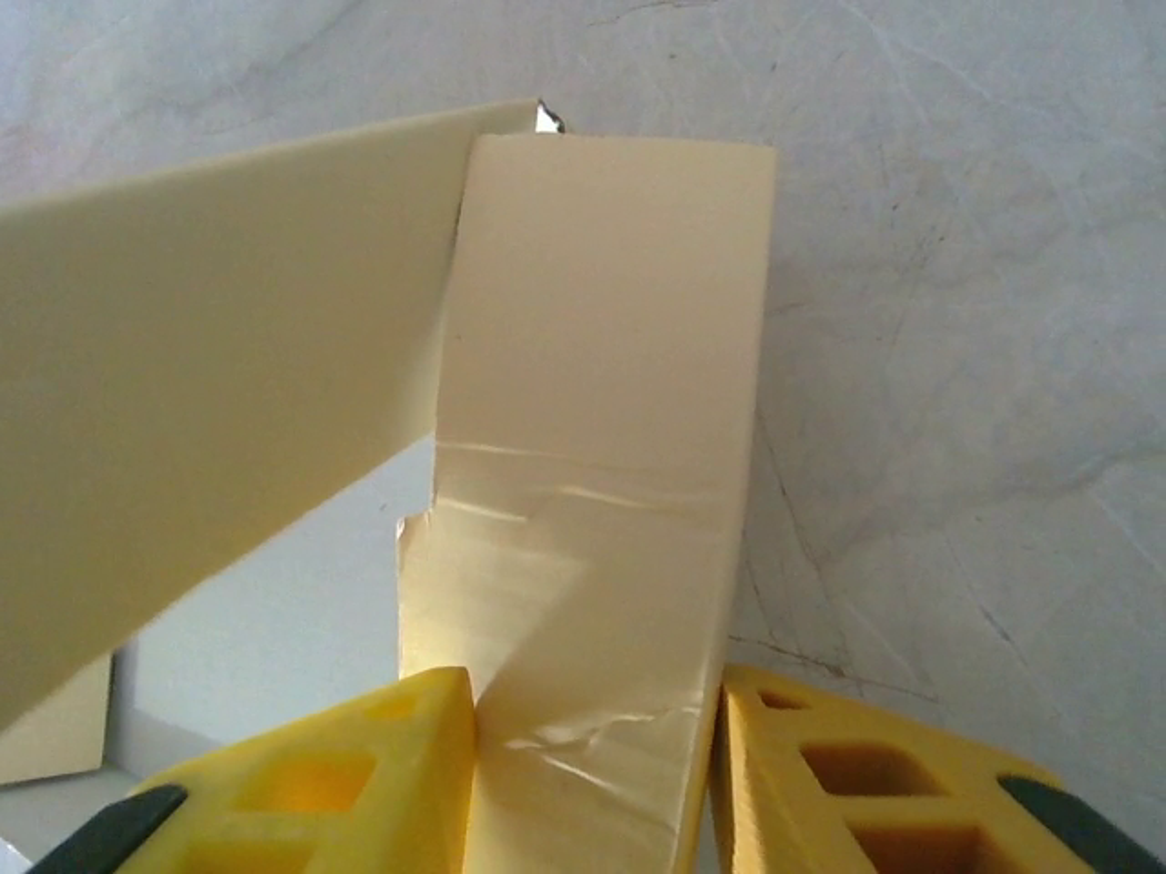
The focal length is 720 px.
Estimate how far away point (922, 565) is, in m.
0.103
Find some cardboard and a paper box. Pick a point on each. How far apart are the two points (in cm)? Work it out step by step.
Cardboard: at (569, 565), depth ≈ 8.6 cm
Paper box: at (232, 332), depth ≈ 7.2 cm
Difference across the image ≈ 4.3 cm
Depth difference = 8.6 - 7.2 = 1.4 cm
Total distance = √(difference across the image² + depth difference²) = √(4.3² + 1.4²) = 4.5 cm
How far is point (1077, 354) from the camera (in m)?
0.095
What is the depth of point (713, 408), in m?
0.082
